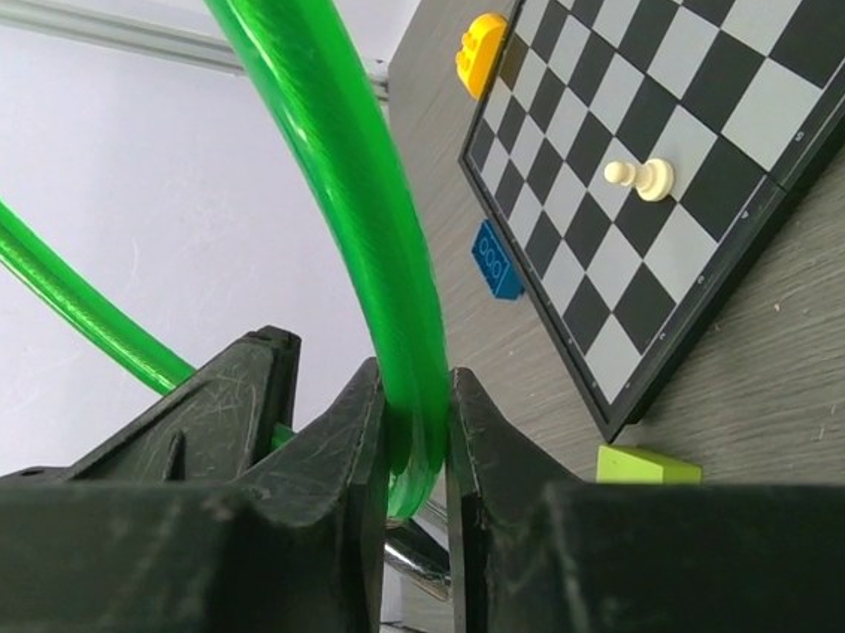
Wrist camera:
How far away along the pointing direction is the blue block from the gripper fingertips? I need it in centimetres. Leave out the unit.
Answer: 25.2
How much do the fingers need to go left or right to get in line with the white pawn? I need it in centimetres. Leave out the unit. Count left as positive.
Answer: -11.0
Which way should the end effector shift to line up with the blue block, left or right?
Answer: right
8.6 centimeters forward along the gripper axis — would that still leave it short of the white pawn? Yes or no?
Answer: Yes
